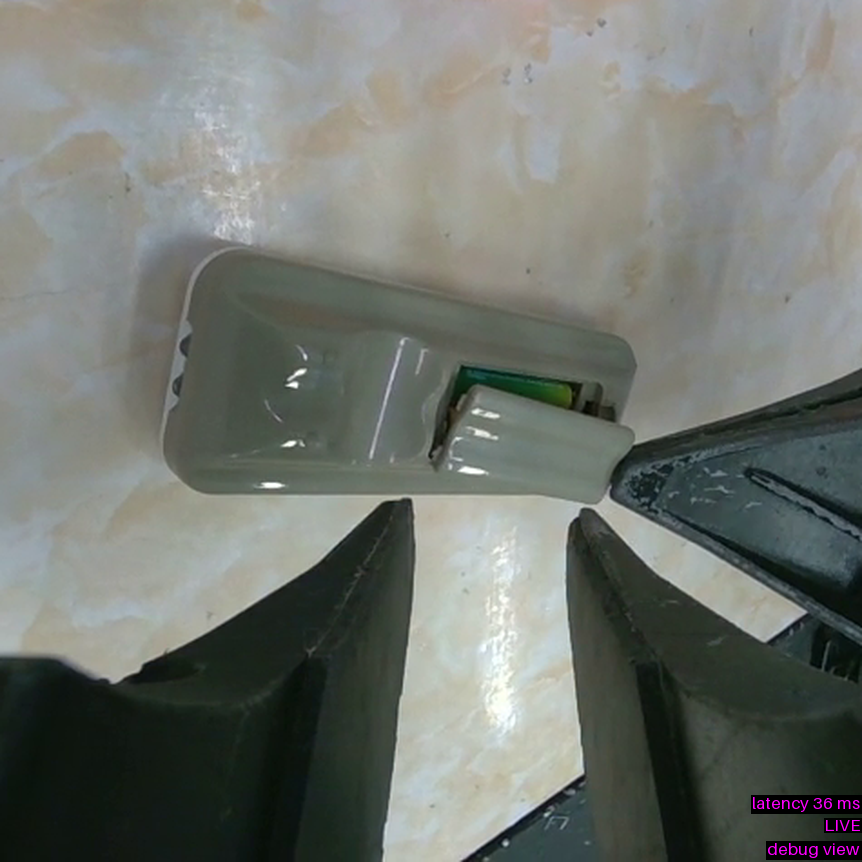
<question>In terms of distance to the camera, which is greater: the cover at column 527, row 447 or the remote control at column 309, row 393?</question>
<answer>the cover</answer>
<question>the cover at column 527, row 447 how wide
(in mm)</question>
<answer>22 mm</answer>
